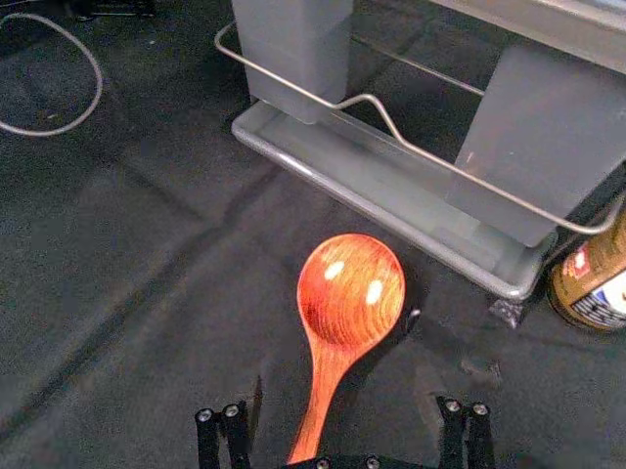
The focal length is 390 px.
Distance of the surface at <115, 74> from the lens, in millimetres? -> 343 millimeters.
Depth reading at the surface at <515, 211>, in millimetres? -> Estimated at 196 millimeters.
Could you tell me how far apart the surface at <515, 211> and the surface at <553, 453> really are, in millimetres? -> The distance is about 128 millimeters.
Say how far the surface at <148, 263> is from the surface at <203, 206>. In millimetres, please. -> 54 millimeters or so.
